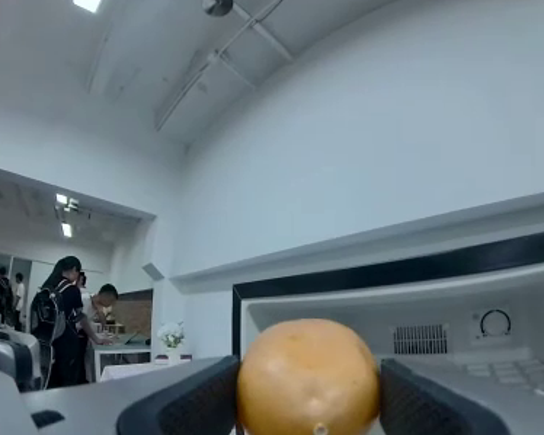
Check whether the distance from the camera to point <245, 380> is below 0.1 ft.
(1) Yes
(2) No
(2)
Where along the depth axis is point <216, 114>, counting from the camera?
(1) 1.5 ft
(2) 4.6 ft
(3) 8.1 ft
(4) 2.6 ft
(3)
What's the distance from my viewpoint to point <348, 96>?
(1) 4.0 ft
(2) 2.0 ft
(1)
